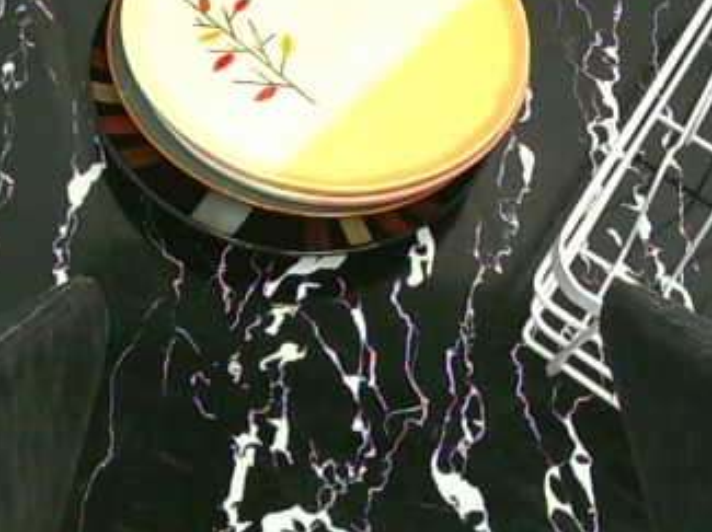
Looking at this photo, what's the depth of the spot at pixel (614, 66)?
Approx. 524 mm
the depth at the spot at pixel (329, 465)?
Approx. 398 mm
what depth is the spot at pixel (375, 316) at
Approx. 431 mm
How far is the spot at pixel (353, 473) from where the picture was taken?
Approx. 398 mm
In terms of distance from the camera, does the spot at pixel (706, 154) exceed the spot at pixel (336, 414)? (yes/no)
Yes
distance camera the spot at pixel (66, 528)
Approx. 371 mm
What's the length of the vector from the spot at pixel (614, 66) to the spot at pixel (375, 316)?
Approx. 233 mm
